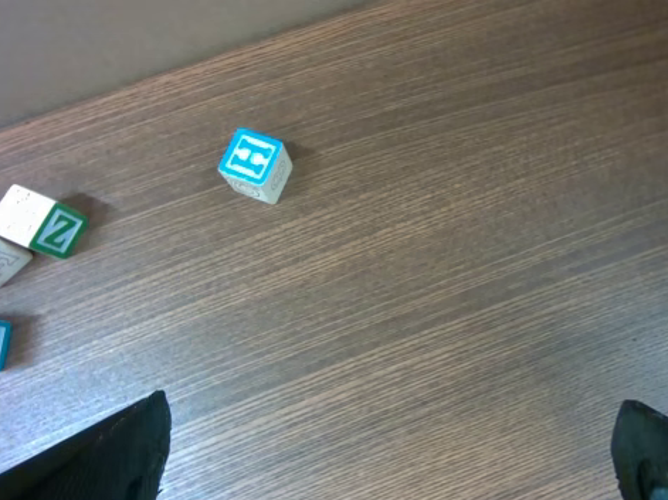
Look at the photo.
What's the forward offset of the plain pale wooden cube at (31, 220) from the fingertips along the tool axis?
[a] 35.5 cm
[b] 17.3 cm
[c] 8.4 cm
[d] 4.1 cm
b
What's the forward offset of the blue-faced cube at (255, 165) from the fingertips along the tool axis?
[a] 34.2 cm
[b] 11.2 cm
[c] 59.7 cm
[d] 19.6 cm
d
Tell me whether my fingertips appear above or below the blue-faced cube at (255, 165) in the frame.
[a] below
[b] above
a
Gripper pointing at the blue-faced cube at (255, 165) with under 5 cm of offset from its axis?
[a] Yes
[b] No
b
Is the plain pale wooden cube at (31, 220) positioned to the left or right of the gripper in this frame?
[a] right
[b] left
b
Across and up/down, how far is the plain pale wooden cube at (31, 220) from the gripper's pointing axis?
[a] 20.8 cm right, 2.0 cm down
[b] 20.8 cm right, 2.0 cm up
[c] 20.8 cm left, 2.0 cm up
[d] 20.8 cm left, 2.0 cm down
d
